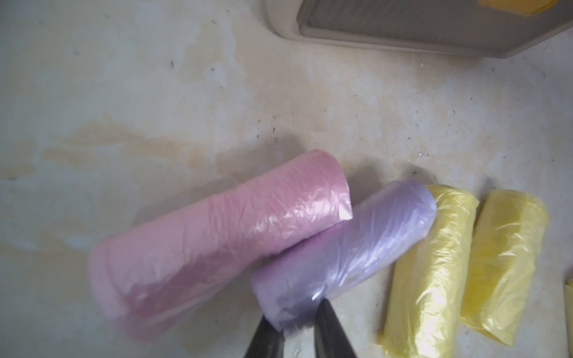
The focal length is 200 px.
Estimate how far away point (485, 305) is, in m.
0.14
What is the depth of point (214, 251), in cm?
7.4
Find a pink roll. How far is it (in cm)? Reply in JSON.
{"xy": [223, 229], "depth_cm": 7.7}
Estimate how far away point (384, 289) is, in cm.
13.3
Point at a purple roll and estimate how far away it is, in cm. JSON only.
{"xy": [356, 235], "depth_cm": 8.7}
